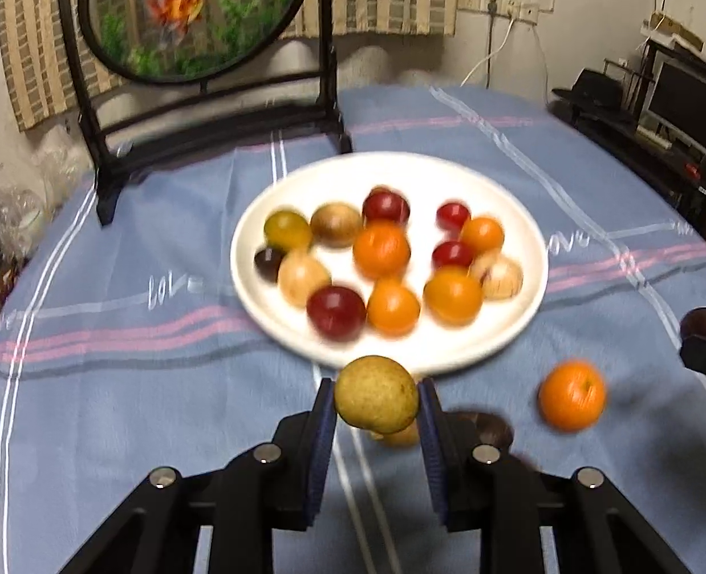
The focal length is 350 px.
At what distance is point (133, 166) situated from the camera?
408mm

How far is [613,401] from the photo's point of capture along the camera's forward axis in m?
0.19

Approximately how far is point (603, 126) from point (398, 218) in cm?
120.9

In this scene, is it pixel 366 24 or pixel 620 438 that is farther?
pixel 366 24

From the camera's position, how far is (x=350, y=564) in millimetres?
143

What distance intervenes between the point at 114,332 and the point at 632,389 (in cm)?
42.1

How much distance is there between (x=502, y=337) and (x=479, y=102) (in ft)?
1.74

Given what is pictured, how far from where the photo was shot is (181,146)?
42.1cm

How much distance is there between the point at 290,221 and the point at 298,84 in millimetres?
922

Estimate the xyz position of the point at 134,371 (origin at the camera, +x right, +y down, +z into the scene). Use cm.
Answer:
(-16.8, 6.3, 22.5)

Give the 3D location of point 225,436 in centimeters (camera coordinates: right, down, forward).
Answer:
(-8.1, 9.3, 19.6)

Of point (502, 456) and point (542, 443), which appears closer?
point (502, 456)

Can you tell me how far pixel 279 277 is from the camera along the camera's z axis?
245 millimetres

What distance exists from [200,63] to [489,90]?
1.846 feet

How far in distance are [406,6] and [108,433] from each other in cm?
107.2

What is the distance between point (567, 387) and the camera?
0.17 meters

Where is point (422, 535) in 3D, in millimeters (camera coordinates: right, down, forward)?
(36, 135, 153)

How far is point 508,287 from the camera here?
0.774ft

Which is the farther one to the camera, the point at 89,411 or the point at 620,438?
the point at 89,411

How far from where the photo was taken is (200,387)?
219 mm

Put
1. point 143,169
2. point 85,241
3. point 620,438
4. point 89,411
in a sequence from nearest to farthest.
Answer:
point 620,438 → point 89,411 → point 85,241 → point 143,169

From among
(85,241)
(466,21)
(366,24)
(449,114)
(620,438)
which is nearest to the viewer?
(620,438)

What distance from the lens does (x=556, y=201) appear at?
0.35 metres
